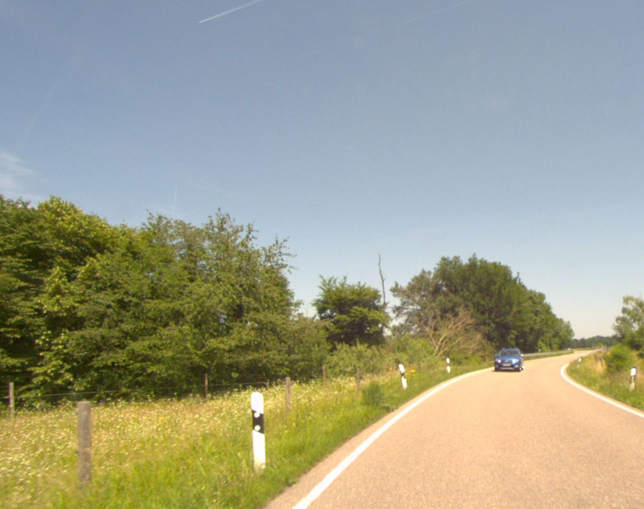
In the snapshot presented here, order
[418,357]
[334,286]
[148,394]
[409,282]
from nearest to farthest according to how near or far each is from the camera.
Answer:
[148,394]
[418,357]
[334,286]
[409,282]

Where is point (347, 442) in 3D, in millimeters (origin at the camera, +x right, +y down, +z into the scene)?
(394, 2978, 6793)

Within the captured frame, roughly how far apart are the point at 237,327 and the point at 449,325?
71.5ft

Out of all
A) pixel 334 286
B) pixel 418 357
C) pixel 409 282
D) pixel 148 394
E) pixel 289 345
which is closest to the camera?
pixel 148 394

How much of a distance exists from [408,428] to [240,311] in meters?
19.8

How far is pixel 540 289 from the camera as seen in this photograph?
212 ft

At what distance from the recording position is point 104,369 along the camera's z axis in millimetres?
23462

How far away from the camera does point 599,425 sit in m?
7.14

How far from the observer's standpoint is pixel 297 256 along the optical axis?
2681 centimetres

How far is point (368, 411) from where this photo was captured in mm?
9865

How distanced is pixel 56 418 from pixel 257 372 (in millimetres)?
9394

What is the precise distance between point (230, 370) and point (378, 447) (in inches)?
790

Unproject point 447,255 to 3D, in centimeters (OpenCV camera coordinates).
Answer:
(1600, -33, 5483)

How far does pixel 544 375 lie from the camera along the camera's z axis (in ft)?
65.2

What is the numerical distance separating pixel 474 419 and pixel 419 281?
43751mm

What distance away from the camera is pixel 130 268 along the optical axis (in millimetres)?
25018

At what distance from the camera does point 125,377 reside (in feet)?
77.2

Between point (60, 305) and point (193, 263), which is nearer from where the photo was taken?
point (60, 305)

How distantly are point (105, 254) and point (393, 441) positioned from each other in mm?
21671

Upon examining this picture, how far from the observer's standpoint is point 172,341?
21.9m

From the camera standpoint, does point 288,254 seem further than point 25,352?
Yes

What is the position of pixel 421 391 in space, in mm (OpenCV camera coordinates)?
(3432, 4628, 14424)
